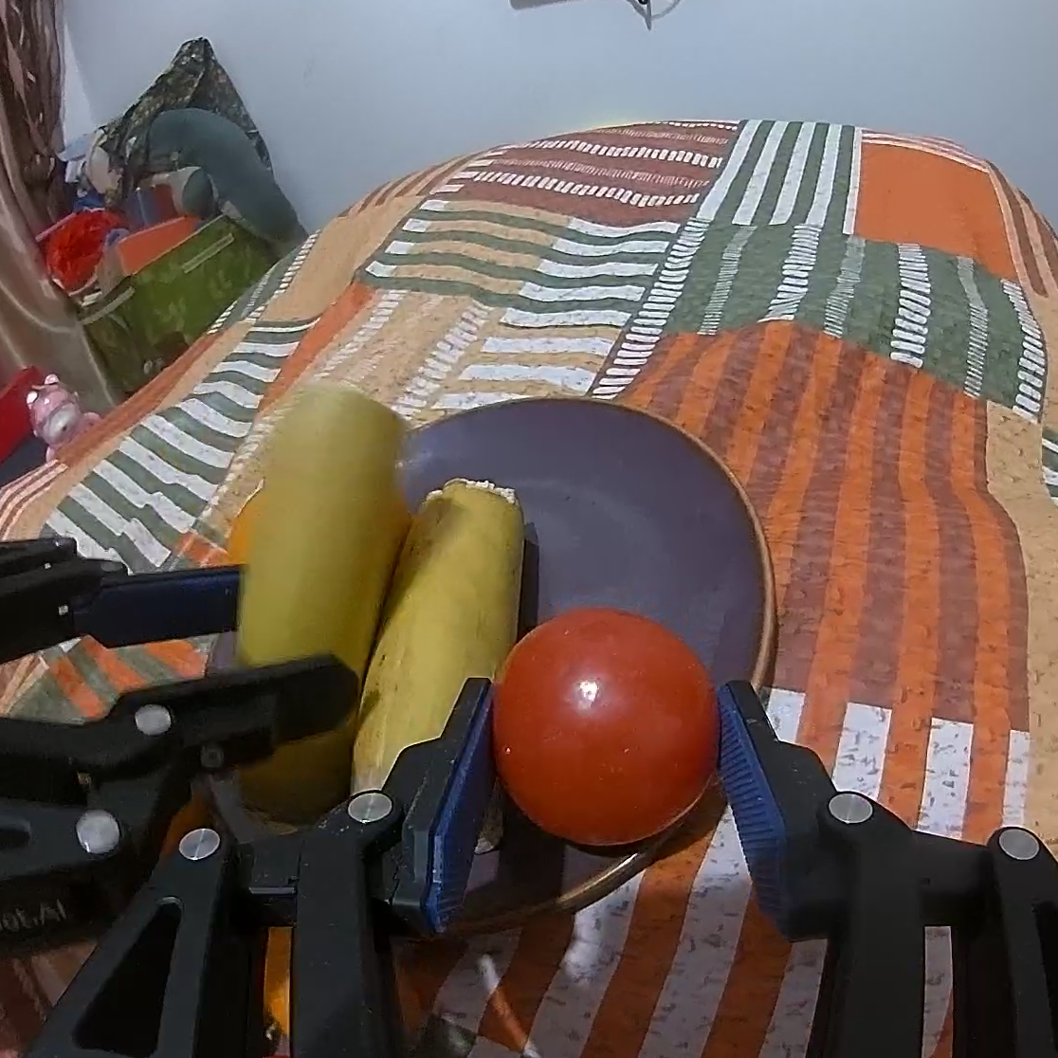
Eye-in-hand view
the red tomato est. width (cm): 4
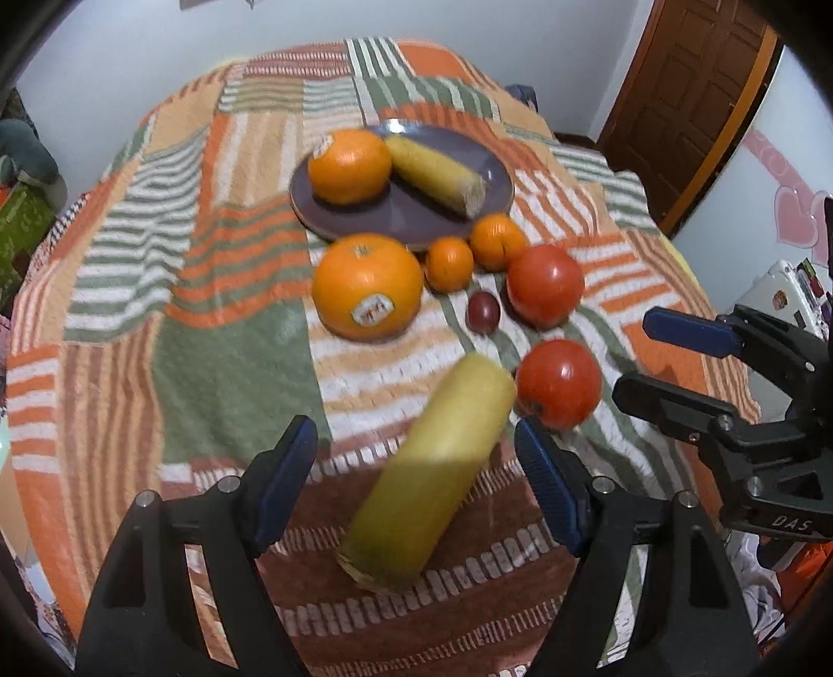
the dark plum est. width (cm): 2
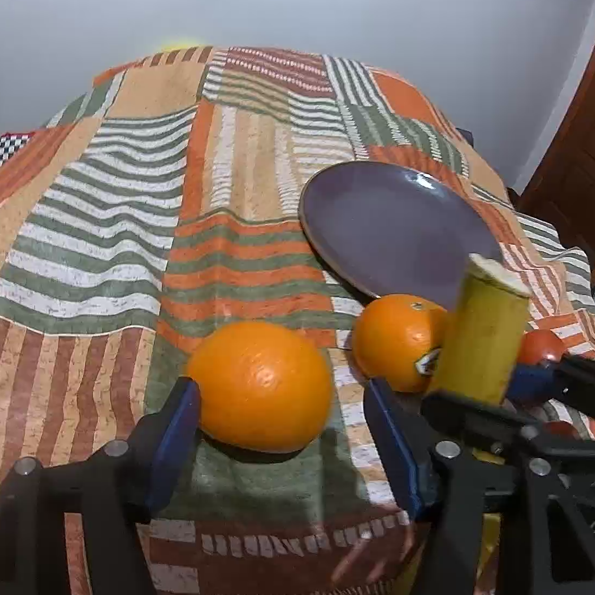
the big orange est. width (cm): 6
